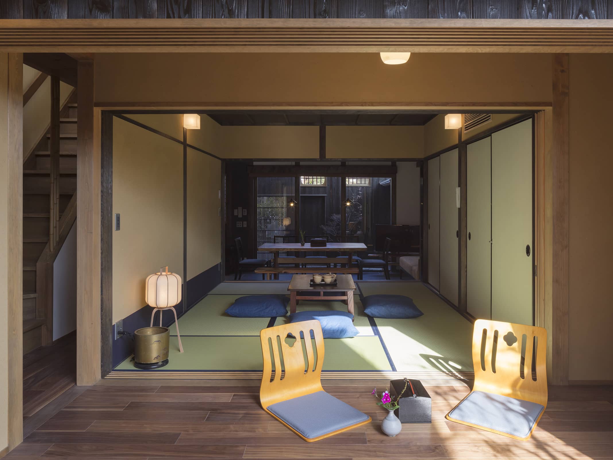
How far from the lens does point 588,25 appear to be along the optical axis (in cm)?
149

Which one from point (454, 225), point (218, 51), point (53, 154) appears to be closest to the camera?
point (218, 51)

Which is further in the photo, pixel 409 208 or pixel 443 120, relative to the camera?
pixel 409 208

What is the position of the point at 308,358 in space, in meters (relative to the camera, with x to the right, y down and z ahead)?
(0.01, 0.84, 2.80)

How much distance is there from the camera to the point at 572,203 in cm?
302

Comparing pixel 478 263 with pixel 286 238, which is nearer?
pixel 478 263

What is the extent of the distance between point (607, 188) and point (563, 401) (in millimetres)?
1494

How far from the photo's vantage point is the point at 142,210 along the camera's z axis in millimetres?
3821

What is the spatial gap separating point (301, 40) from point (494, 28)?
0.68 meters

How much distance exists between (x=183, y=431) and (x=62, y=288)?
8.20 feet

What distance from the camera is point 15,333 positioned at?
2189mm

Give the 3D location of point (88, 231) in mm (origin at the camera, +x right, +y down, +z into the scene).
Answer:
(-1543, 9, 3015)

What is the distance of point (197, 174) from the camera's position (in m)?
5.68

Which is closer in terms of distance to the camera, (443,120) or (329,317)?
(329,317)

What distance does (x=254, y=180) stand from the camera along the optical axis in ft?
30.4

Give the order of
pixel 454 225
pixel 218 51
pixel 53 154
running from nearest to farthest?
pixel 218 51
pixel 53 154
pixel 454 225

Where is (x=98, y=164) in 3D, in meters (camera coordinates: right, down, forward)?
(-1.48, -0.47, 3.04)

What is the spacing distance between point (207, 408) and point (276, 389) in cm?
44

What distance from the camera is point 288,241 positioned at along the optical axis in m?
9.55

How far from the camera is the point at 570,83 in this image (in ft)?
9.92

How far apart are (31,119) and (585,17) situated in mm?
5986

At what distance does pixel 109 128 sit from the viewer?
10.4 feet

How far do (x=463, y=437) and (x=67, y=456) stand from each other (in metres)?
2.05
